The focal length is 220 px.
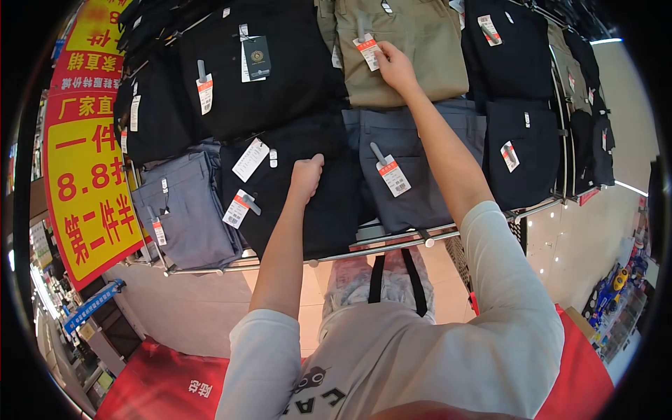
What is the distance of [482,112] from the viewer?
413mm

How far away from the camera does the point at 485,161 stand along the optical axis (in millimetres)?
466

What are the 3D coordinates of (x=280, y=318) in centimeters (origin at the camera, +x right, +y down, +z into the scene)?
(-7.1, 13.7, 23.8)

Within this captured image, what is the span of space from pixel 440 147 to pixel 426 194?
0.578 ft

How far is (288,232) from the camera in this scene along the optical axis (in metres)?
0.35

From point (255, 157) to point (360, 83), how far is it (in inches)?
11.88

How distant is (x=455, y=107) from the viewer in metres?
0.45

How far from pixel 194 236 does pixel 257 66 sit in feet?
1.57

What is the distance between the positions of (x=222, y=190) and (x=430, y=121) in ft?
1.59

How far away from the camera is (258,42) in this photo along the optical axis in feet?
1.06

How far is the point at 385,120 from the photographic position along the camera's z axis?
0.46 meters

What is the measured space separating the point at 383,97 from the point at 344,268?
56.2cm

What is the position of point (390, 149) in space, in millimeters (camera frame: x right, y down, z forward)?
(119, -138, 466)

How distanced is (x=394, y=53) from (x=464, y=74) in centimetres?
19.5

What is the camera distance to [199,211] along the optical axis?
1.610 feet

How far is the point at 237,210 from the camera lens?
1.594ft

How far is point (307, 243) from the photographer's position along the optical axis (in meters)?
0.50

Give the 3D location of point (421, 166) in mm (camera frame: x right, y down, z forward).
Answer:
(195, -99, 465)
